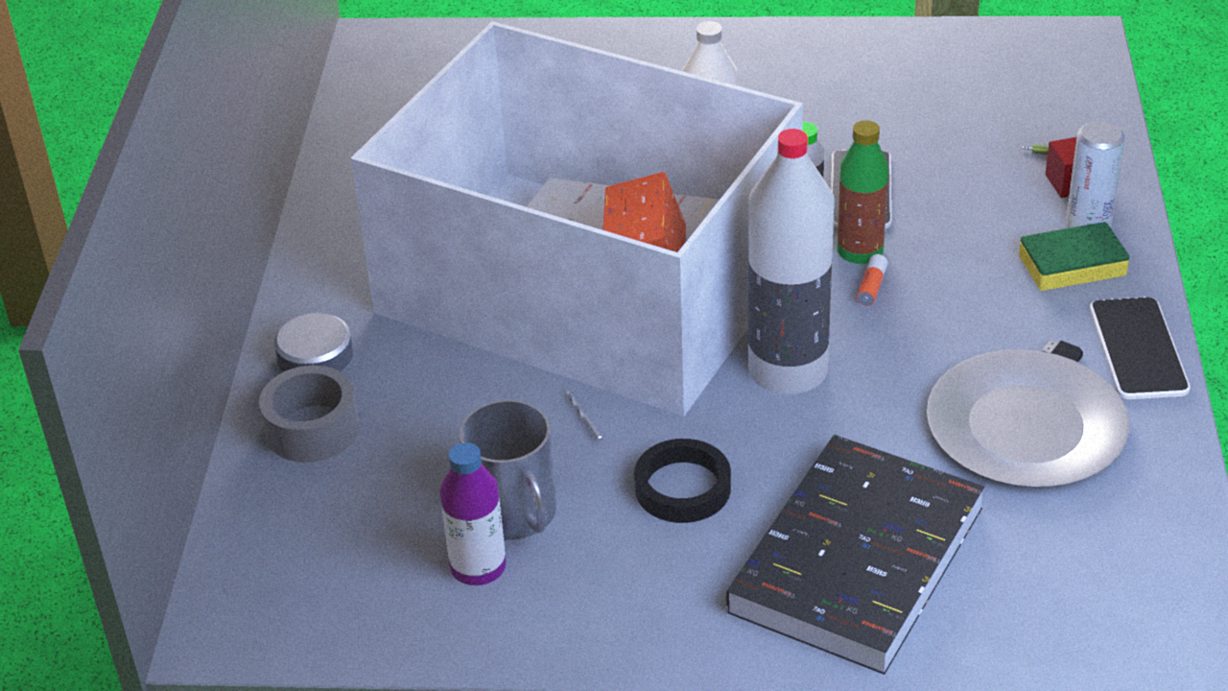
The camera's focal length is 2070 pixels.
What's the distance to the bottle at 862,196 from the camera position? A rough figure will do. Approx. 2.4 m.
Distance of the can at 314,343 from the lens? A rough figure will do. Approx. 2.3 m.
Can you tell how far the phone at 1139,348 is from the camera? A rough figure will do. Approx. 2.3 m.
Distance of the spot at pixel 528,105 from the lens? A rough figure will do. Approx. 2.5 m.
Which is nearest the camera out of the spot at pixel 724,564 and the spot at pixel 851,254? The spot at pixel 724,564.
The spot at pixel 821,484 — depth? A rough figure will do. Approx. 2.1 m.
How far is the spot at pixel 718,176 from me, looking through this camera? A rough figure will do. Approx. 2.4 m.
